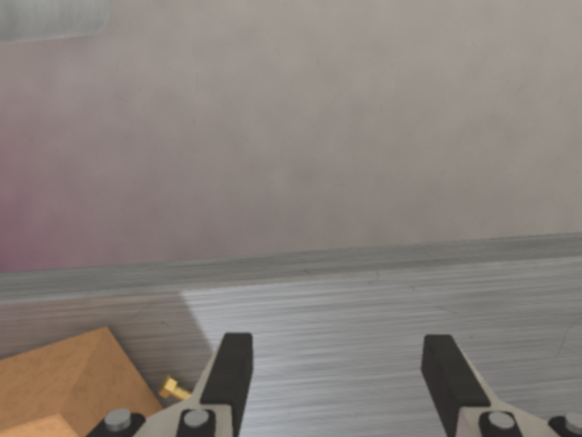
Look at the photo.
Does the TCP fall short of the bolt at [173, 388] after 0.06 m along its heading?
yes
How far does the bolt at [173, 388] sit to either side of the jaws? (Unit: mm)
77 mm to the left
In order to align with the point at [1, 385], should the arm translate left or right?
left
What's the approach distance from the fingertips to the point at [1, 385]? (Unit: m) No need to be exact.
approximately 0.06 m
